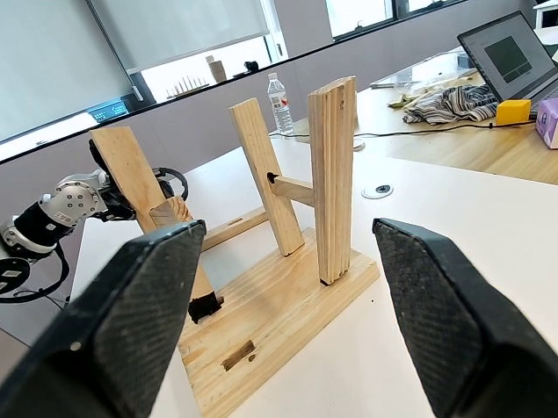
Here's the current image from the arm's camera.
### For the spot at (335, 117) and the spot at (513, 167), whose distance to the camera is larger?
Between the spot at (335, 117) and the spot at (513, 167), the one lying at greater depth is the spot at (513, 167).

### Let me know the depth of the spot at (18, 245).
In camera coordinates, the spot at (18, 245) has a depth of 36.8 cm.

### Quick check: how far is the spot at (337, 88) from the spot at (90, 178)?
The vector from the spot at (337, 88) to the spot at (90, 178) has a length of 35.0 cm.

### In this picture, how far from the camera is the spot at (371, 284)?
The depth of the spot at (371, 284) is 32.6 cm.

